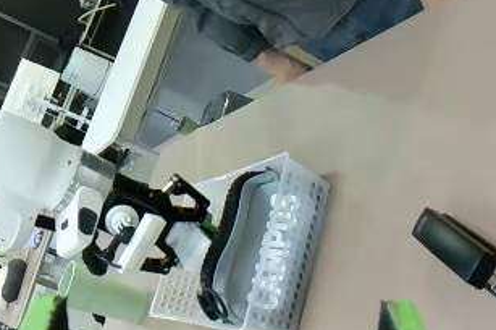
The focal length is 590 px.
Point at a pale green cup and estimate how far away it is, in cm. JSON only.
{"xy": [91, 295], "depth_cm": 99.5}
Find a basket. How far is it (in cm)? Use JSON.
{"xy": [277, 264], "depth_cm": 65.1}
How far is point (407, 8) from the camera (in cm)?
80.0
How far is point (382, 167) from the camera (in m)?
0.617
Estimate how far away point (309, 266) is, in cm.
65.7
